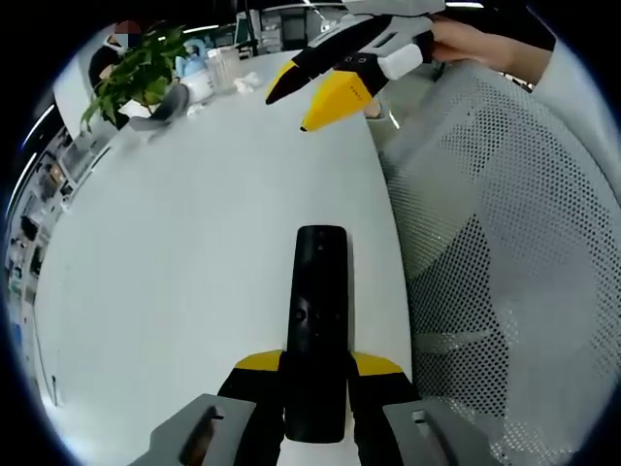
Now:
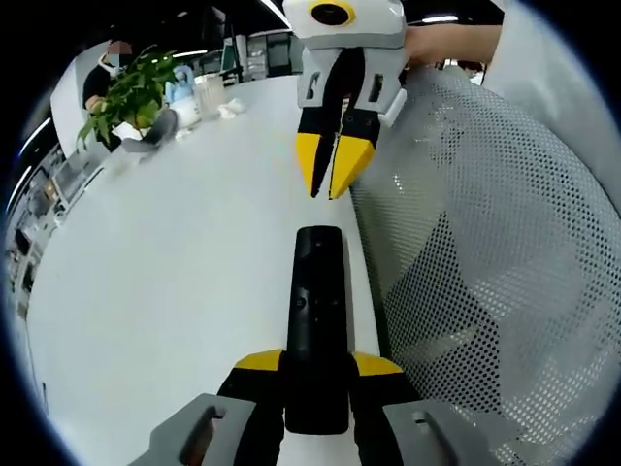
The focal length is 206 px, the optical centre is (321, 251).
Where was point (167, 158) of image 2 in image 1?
[177, 137]
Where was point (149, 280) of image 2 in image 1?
[162, 279]
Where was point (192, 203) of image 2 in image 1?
[207, 190]
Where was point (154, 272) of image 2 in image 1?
[167, 270]
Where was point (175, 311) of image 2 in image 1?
[193, 317]
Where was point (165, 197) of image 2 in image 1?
[176, 182]
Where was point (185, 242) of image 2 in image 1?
[201, 237]
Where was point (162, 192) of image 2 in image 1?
[173, 176]
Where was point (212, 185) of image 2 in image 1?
[229, 170]
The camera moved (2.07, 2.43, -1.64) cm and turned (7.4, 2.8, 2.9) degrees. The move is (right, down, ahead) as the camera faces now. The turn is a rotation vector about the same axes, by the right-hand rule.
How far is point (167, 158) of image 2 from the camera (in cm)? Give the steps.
Same point in image 1: (177, 137)
Lens distortion: too large to triangulate
Depth: about 31.3 cm
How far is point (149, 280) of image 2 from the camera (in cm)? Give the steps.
Same point in image 1: (162, 279)
Lens distortion: too large to triangulate
Depth: about 15.7 cm
